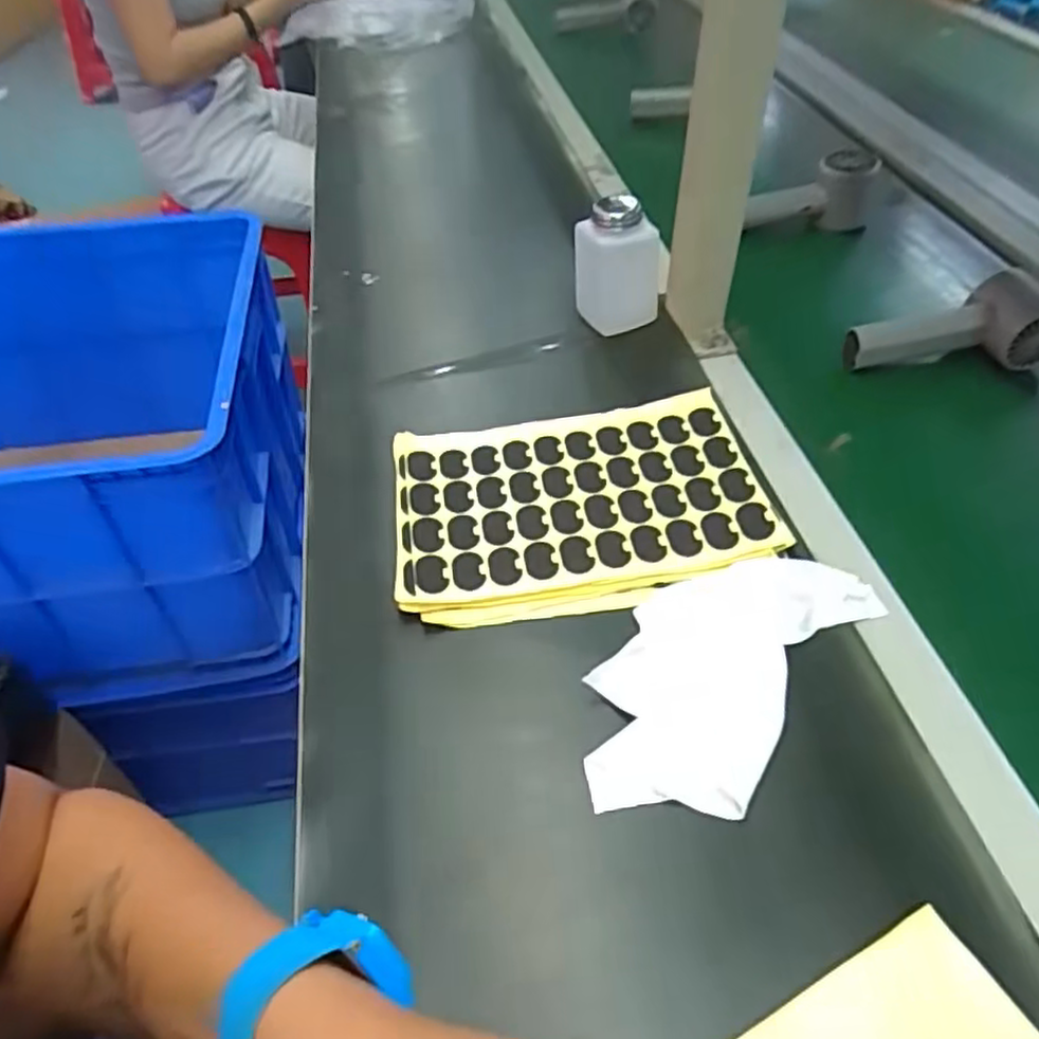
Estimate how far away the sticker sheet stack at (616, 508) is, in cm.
49.1
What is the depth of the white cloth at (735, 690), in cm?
39.9
